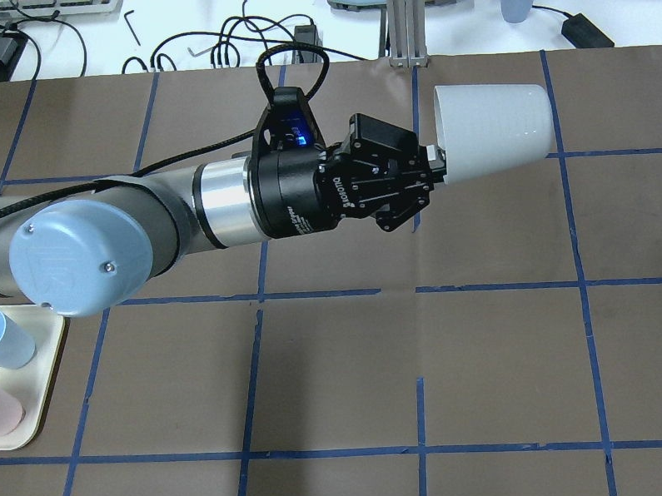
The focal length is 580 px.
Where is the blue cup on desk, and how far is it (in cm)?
(514, 11), 117.9 cm
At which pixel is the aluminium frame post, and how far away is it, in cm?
(407, 32), 99.7 cm
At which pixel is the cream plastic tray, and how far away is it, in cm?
(32, 384), 85.2 cm
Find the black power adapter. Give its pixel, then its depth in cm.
(580, 31), 115.5 cm
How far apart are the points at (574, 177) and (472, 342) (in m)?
0.34
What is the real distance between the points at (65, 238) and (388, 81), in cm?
79.0
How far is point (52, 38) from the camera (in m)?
1.28
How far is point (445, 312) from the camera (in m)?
0.87
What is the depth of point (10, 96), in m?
1.10
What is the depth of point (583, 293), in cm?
86.5
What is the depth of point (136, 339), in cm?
87.3
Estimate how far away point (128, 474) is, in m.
0.80
